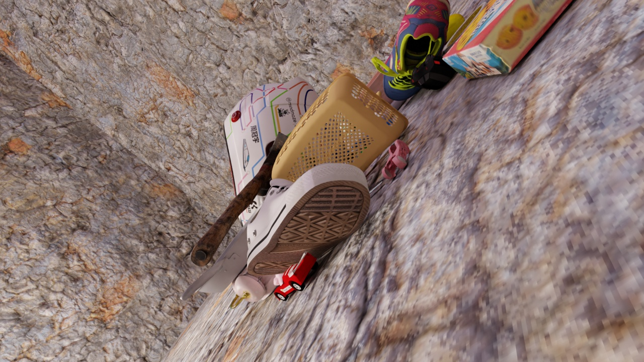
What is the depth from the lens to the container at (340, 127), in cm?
67.9
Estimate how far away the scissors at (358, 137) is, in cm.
87.7
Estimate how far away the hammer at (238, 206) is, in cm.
67.5
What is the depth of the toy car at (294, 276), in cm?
55.7
